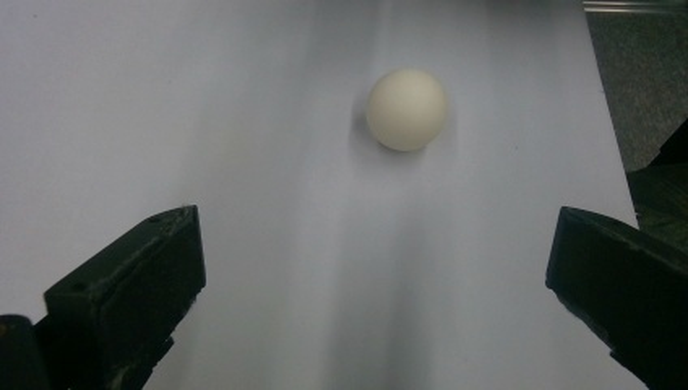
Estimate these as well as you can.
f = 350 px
The span of the white ball at 408,99 from edge to edge is 3.8 cm.
